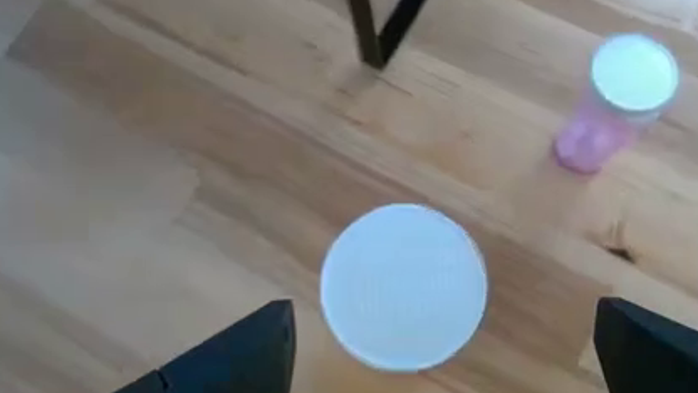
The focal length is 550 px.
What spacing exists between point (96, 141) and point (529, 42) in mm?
198

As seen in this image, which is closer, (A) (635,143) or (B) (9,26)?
(A) (635,143)

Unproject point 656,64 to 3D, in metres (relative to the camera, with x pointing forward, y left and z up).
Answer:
(0.163, -0.096, 0.041)

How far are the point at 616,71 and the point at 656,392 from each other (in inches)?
4.53

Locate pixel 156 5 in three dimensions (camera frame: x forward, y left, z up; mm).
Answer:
(270, 90, 89)

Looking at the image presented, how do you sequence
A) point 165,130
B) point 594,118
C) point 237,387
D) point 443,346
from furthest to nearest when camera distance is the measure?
1. point 165,130
2. point 594,118
3. point 443,346
4. point 237,387

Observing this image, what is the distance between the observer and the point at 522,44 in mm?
244

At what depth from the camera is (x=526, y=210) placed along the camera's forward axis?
0.22 meters

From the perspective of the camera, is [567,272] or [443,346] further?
[567,272]

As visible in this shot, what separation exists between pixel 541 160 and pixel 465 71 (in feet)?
0.17

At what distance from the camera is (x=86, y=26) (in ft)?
0.89

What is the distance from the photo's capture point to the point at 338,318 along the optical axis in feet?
0.45

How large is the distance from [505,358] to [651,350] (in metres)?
0.13

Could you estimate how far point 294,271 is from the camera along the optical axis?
0.735 feet

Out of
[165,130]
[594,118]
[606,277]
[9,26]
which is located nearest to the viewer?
[594,118]

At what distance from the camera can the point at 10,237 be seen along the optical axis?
0.24 m

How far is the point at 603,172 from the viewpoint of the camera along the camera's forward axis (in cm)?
22.2

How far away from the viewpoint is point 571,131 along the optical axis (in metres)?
0.21

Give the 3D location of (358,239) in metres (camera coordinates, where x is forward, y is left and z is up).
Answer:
(0.144, -0.003, -0.012)

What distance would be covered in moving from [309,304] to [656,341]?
0.509ft

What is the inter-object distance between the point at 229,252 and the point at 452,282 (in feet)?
0.39

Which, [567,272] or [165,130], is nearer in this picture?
[567,272]

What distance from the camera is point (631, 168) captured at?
0.726ft
